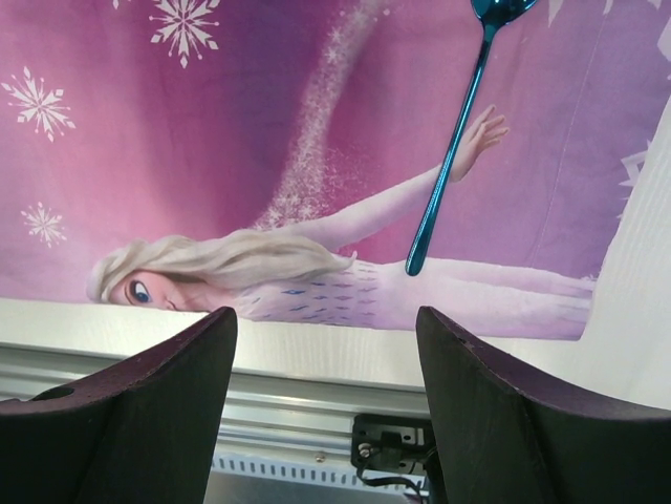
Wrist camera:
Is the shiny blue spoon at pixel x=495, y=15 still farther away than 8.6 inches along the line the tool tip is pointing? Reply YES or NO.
NO.

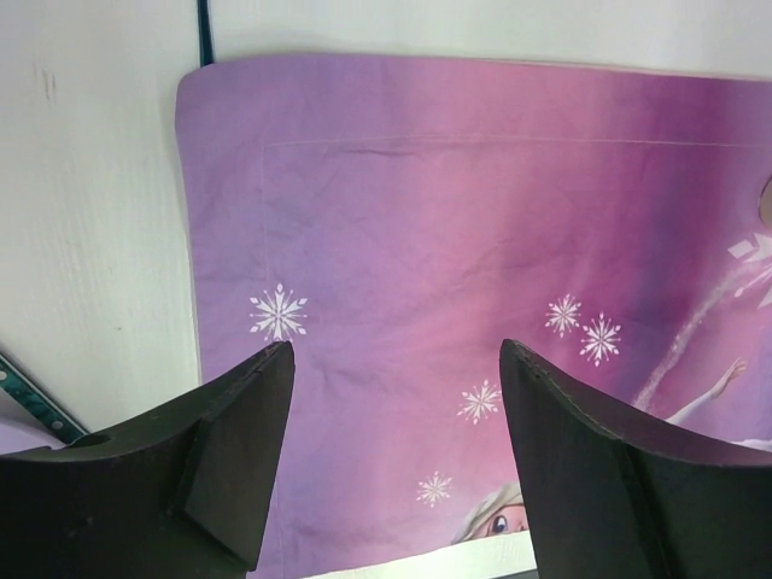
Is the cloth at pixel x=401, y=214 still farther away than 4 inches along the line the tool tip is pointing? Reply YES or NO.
YES.

